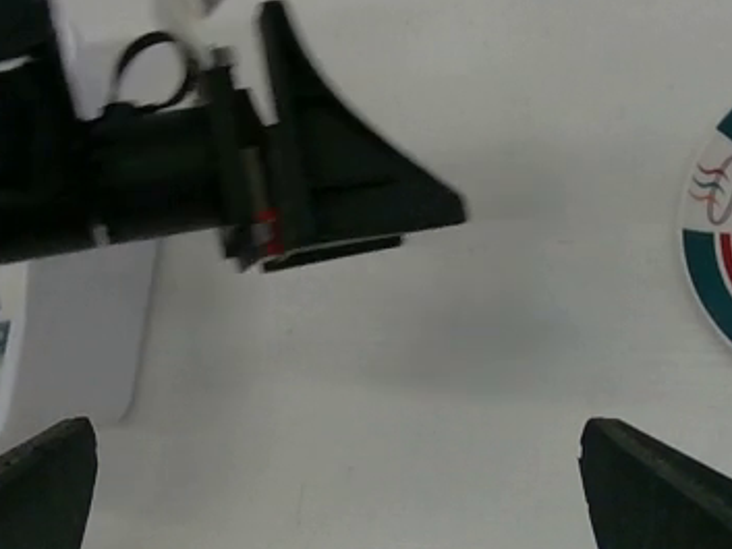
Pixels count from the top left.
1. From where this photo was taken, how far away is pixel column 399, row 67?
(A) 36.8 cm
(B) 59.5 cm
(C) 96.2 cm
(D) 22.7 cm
B
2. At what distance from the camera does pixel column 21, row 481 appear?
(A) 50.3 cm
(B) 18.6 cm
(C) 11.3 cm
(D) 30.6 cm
C
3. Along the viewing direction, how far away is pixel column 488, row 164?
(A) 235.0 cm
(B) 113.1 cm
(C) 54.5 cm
C
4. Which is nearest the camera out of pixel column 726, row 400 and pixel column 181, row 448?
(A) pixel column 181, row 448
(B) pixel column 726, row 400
B
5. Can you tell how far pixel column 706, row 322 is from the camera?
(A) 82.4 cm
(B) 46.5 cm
B
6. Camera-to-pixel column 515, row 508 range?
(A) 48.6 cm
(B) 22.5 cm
A
